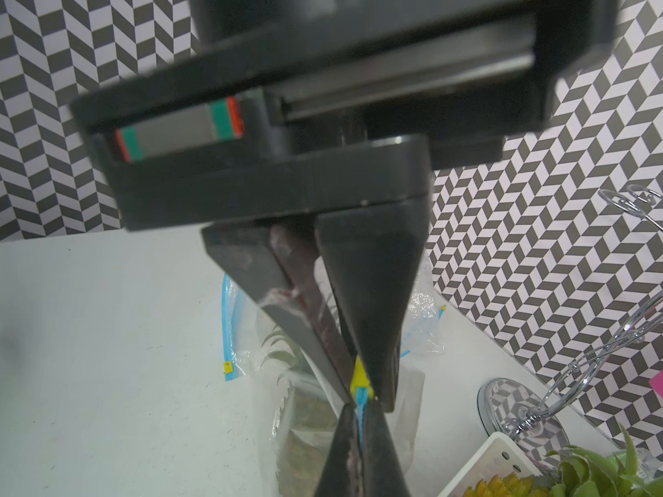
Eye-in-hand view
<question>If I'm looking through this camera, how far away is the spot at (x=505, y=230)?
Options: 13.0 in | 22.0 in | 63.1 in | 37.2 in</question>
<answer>22.0 in</answer>
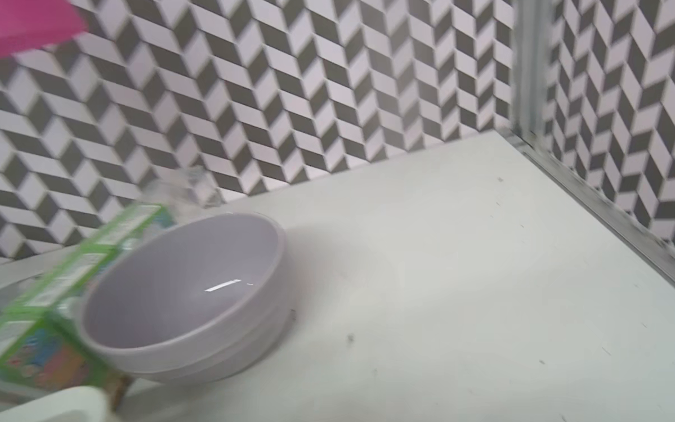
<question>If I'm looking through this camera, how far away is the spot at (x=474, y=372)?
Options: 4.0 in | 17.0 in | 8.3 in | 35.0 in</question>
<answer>8.3 in</answer>
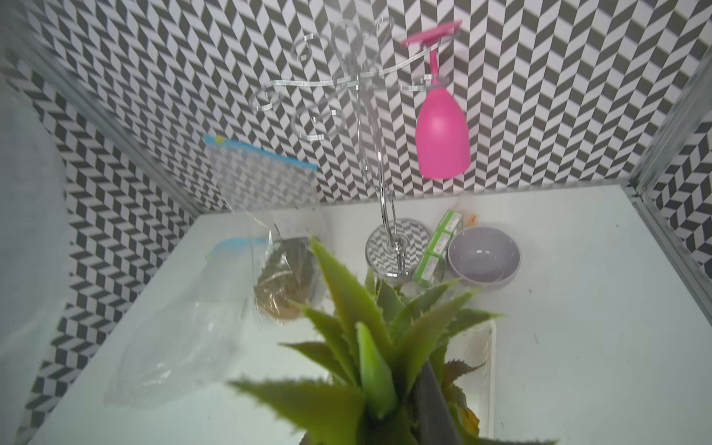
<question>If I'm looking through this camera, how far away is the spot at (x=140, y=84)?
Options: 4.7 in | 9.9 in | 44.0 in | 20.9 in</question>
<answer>20.9 in</answer>
